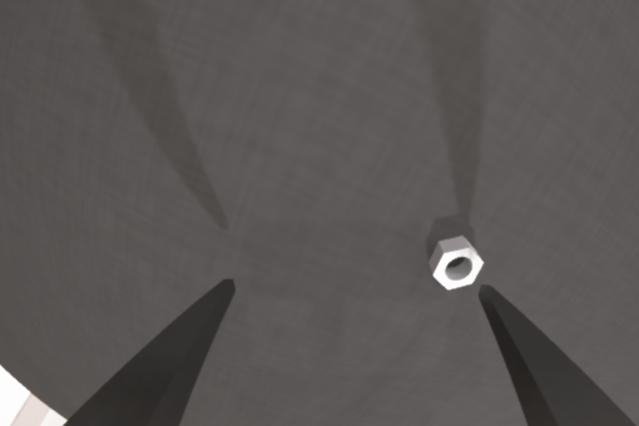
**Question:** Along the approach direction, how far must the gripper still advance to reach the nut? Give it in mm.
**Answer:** 16 mm

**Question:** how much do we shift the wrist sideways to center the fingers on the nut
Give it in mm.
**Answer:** 45 mm to the right

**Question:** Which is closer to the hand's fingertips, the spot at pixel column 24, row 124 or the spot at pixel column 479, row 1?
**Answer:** the spot at pixel column 479, row 1

